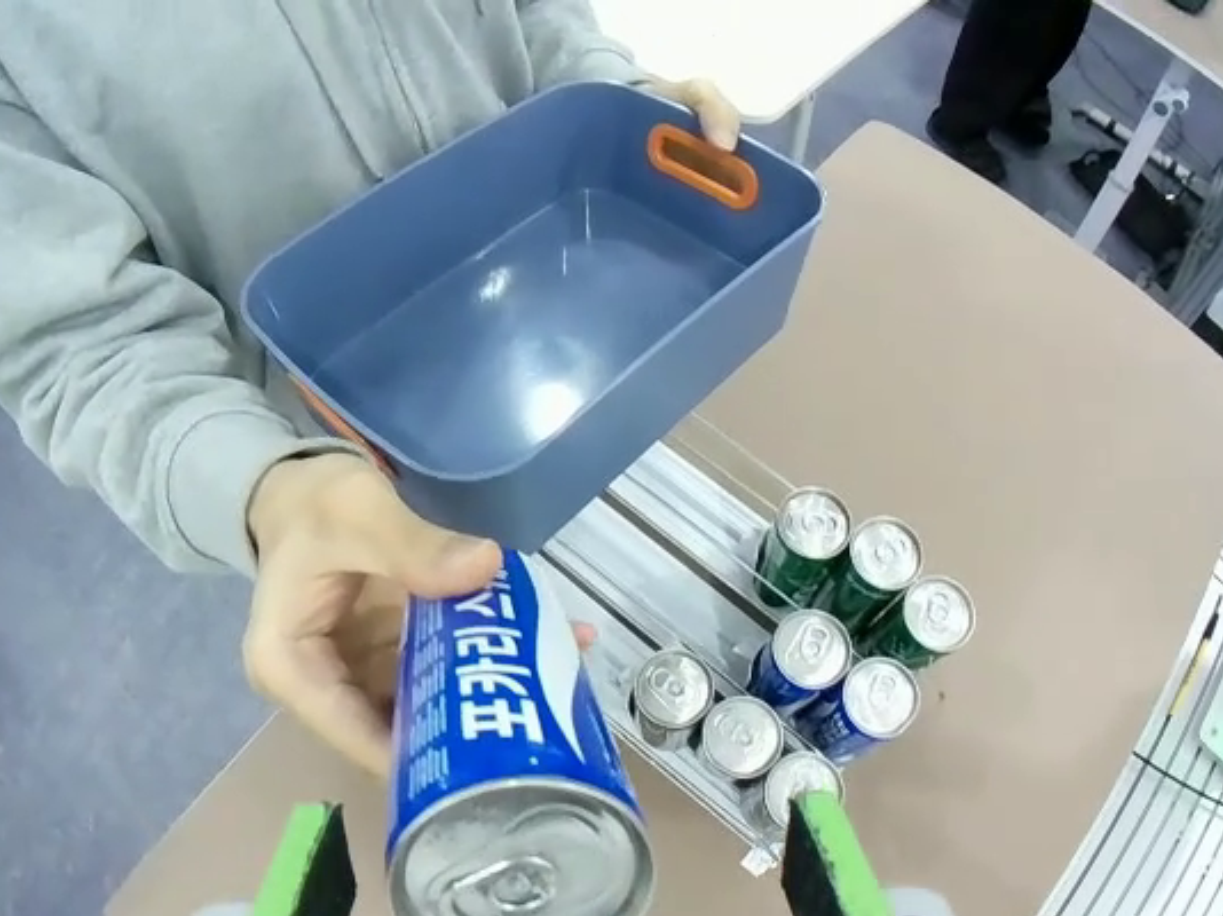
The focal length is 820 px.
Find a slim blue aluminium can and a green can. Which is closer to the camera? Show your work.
Slim blue aluminium can: pixel (516, 836), depth ≈ 16.2 cm
Green can: pixel (802, 548), depth ≈ 53.4 cm
Compare the depths: 16.2 < 53.4
Closer to the camera: slim blue aluminium can
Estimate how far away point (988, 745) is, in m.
0.611
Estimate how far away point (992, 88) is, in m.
1.681
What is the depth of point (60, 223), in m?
0.351
